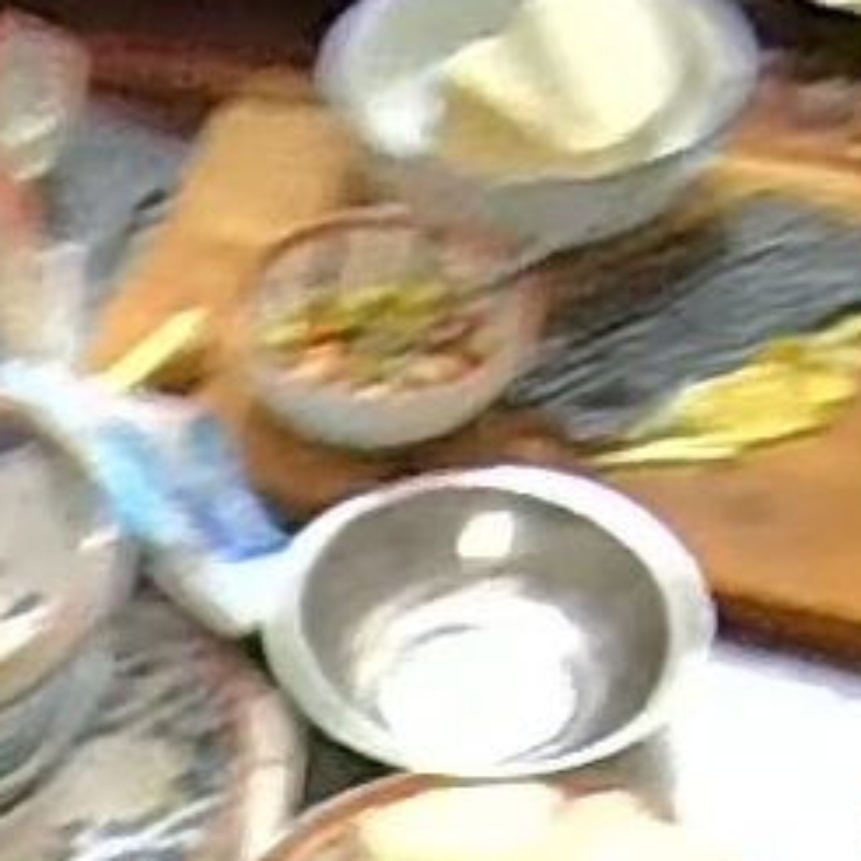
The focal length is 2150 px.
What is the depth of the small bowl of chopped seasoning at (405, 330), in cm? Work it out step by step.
Opposite edges: (232, 324), (541, 324)
Real size ≈ 12.4 cm
Apparent size = 541 − 232 = 309 px
Distance from the camera = focal length × real size / apparent size = 2150 × 12.4 / 309 = 86.3 cm
